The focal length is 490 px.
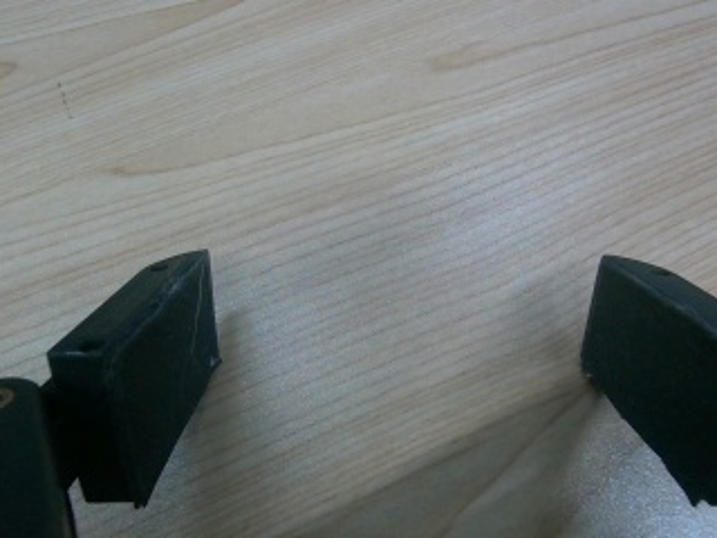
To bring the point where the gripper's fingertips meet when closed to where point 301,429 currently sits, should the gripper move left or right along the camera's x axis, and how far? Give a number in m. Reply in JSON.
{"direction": "left", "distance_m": 0.020}

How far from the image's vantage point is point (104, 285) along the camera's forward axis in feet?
0.356

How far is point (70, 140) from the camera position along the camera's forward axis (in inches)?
4.99

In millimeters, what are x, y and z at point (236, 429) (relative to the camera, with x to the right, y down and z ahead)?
(-24, 31, 95)

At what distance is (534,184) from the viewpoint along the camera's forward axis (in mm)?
121

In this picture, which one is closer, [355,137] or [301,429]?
[301,429]

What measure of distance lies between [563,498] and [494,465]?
0.014 meters

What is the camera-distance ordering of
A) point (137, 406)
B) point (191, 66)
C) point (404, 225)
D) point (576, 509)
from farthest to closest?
1. point (191, 66)
2. point (404, 225)
3. point (576, 509)
4. point (137, 406)

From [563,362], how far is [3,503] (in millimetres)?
94

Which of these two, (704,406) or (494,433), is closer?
(704,406)

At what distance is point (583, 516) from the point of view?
88 mm

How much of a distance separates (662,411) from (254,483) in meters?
0.070

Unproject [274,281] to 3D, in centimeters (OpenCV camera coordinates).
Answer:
(-1.9, 0.3, 10.9)

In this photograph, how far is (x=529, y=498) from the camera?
0.294 ft

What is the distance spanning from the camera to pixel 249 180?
0.121 metres

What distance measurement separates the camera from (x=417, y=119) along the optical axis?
0.426 ft

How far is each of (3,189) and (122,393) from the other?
3.58 inches

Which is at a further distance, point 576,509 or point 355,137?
point 355,137

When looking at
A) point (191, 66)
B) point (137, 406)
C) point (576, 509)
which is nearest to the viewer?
point (137, 406)

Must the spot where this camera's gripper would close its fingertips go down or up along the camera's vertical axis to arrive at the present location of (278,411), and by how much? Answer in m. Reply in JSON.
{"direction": "down", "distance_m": 0.021}

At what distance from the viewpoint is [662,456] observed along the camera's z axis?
7.3 cm

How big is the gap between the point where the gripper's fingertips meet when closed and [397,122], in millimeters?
49

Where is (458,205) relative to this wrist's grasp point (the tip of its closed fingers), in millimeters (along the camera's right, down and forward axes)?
(15, -23, 4)

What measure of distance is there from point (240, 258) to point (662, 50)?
0.444 ft

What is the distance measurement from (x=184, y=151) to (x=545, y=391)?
0.103m

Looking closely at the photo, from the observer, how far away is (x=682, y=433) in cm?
6.9

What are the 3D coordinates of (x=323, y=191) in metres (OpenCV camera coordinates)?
(-0.009, -0.019, 0.119)
